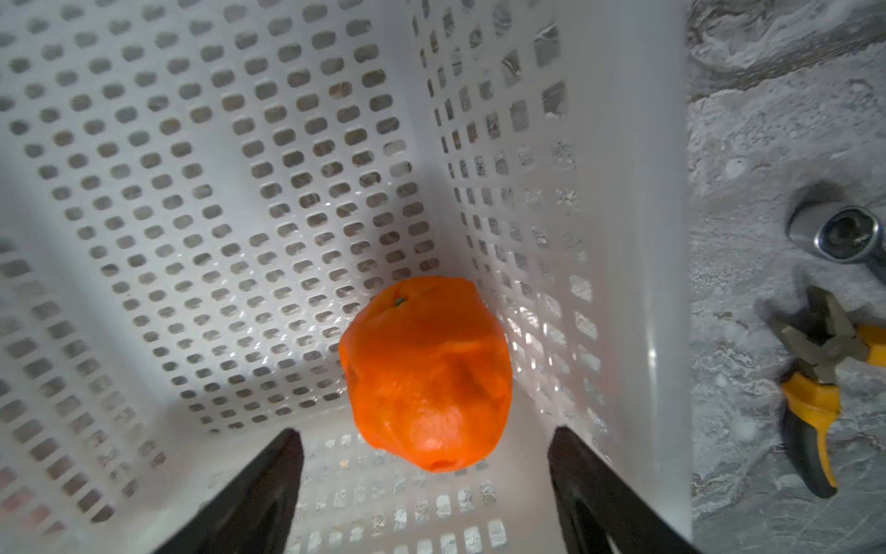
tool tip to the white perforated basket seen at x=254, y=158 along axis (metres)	0.095
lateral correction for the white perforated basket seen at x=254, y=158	left
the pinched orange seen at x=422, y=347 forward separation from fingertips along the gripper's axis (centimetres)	2.3
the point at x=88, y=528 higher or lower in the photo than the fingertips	lower
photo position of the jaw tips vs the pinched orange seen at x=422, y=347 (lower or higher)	lower
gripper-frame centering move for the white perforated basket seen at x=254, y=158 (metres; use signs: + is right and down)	-0.087, -0.066
